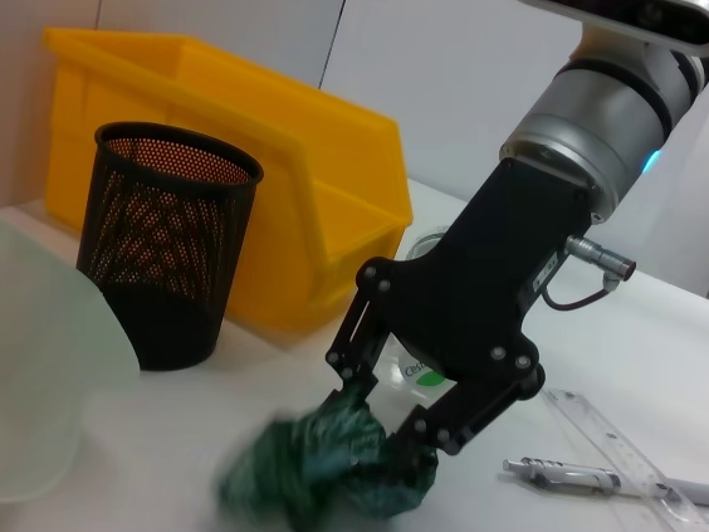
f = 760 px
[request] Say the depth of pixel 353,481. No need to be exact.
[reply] It's about 0.30 m away.
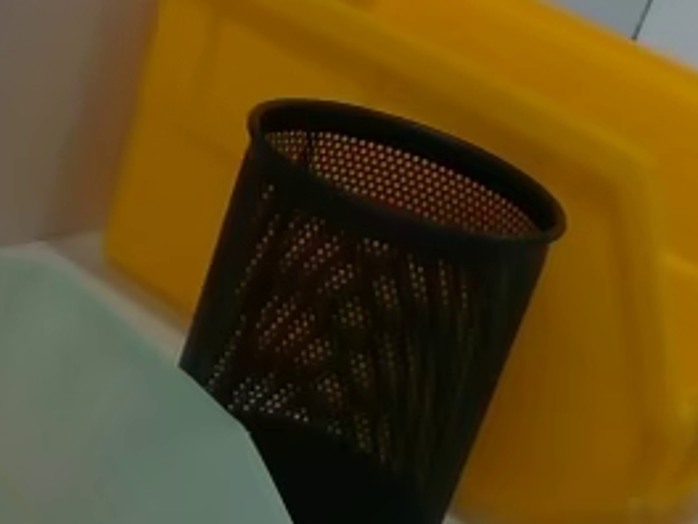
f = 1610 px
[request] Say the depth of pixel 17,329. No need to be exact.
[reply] It's about 0.37 m away.
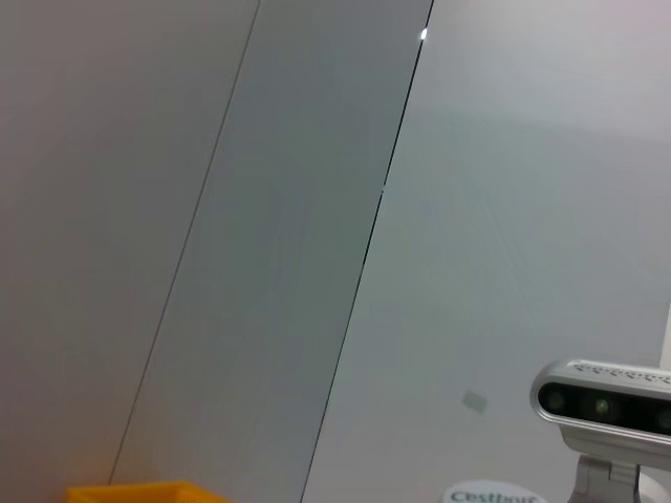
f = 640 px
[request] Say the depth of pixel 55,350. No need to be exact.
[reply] It's about 0.46 m away.
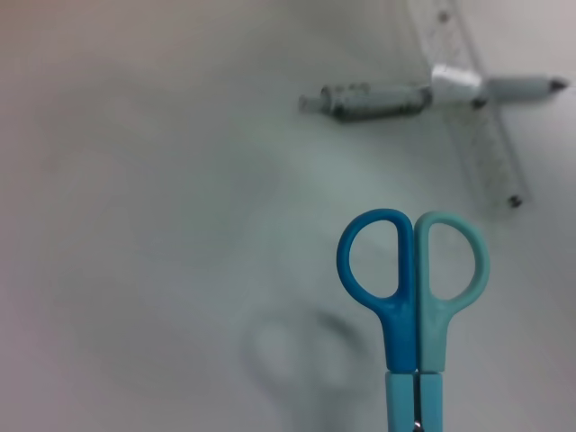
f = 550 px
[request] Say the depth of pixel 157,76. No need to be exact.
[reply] It's about 0.23 m away.
